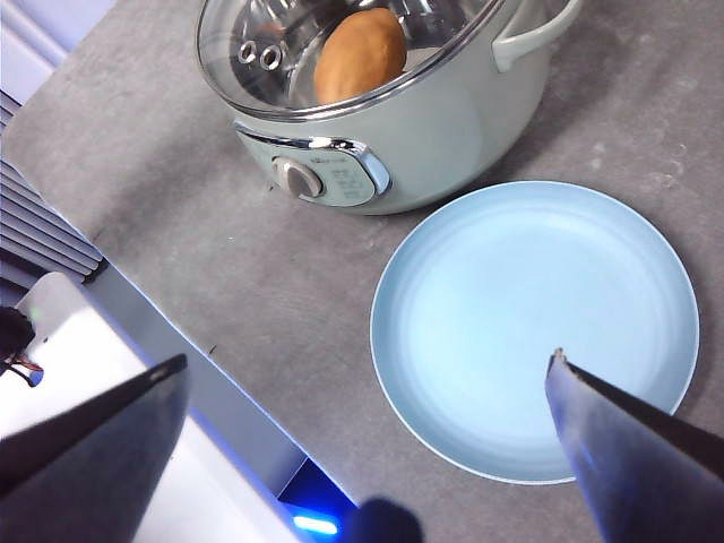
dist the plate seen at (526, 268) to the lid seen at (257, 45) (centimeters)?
Best guess: 26.9 centimeters.
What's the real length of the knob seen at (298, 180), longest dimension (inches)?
1.5 inches end to end.
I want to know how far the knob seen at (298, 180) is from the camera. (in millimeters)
Close to 357 millimeters.
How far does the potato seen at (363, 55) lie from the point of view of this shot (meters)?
The camera is 0.360 meters from the potato seen at (363, 55).
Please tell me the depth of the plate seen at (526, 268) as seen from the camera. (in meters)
About 0.361 meters from the camera.
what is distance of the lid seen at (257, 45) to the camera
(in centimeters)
Depth: 40.3 centimeters.
